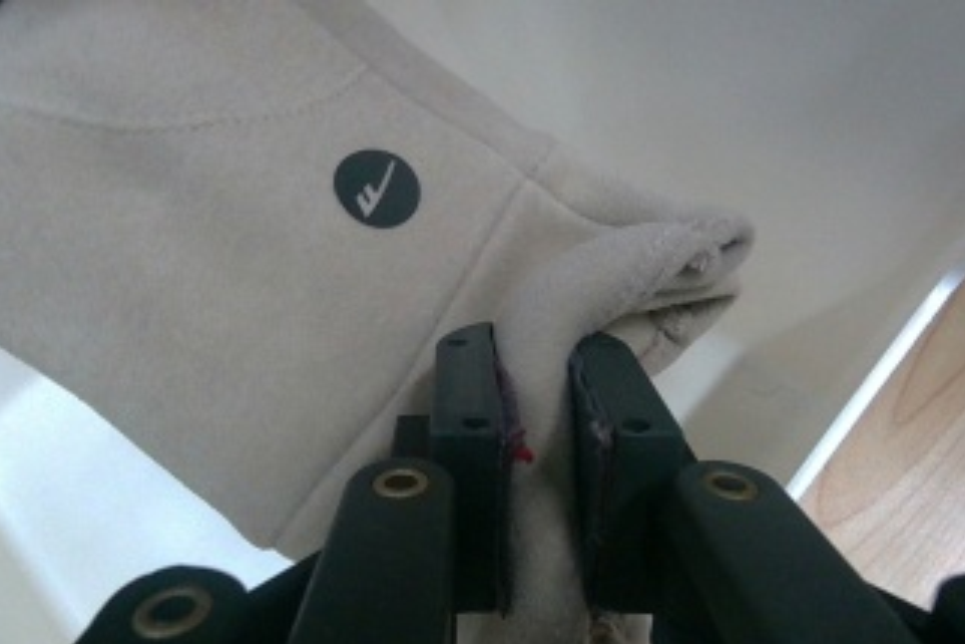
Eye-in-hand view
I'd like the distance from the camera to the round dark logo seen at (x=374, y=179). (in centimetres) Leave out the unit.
14
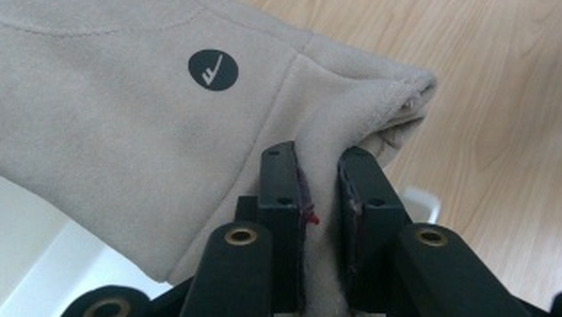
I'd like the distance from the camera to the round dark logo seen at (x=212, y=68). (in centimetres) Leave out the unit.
13
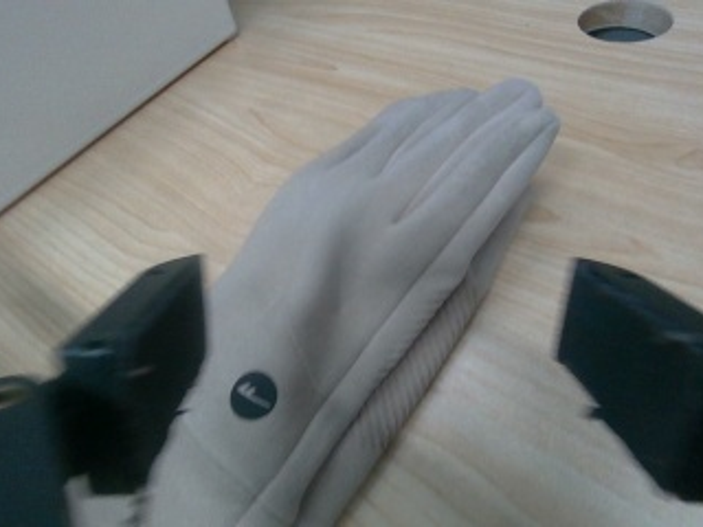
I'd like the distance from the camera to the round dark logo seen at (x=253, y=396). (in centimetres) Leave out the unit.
14
